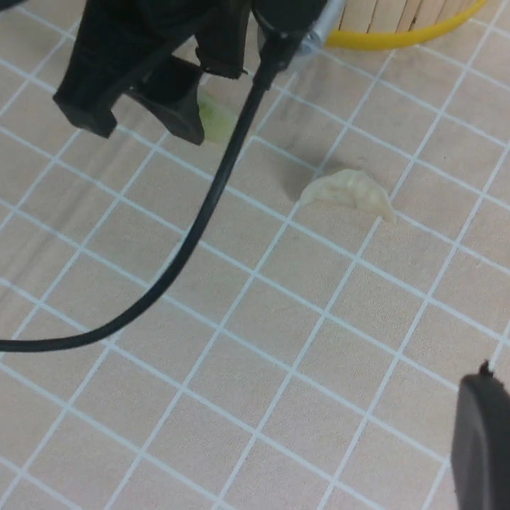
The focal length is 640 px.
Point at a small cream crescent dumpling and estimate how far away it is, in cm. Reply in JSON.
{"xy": [346, 188], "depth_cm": 38.6}
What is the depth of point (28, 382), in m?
0.362
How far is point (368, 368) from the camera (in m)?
0.370
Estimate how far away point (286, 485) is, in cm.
34.9
